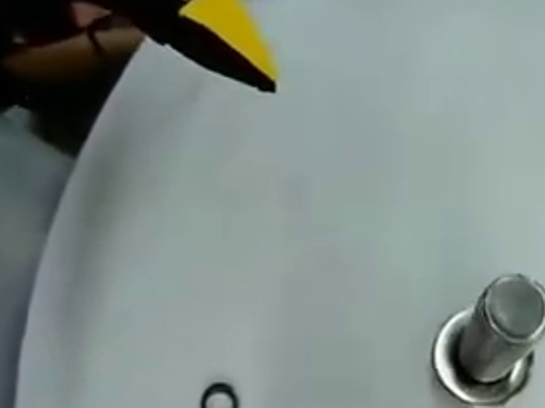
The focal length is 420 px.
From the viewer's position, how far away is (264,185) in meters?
0.21

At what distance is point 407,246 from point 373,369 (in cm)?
5.5

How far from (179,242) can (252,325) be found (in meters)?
0.06

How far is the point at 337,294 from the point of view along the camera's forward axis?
0.551 ft

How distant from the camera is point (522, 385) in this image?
112 mm

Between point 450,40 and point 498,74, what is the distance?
0.147 ft

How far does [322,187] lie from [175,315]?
0.09 m

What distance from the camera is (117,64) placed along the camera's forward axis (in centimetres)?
34.6

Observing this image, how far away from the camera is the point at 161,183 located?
0.24 metres

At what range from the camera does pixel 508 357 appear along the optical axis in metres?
0.09

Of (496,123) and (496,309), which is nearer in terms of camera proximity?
(496,309)

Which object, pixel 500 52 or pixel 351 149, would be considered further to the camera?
pixel 500 52

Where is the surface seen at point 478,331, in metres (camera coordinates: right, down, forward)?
(0.053, 0.032, 0.095)

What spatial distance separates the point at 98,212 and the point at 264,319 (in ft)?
0.45

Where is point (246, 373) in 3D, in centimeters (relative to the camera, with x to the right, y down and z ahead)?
(-1.3, 6.6, 16.1)

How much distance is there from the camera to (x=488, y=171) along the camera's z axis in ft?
0.59

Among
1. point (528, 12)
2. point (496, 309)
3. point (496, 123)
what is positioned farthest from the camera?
point (528, 12)

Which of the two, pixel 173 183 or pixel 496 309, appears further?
pixel 173 183

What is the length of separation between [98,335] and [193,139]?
0.395 feet

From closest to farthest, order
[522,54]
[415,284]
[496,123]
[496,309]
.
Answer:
[496,309] < [415,284] < [496,123] < [522,54]

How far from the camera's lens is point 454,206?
0.574 ft

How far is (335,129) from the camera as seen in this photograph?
0.22 m

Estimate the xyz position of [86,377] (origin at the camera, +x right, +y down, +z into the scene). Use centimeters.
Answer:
(-10.1, 7.6, 18.7)
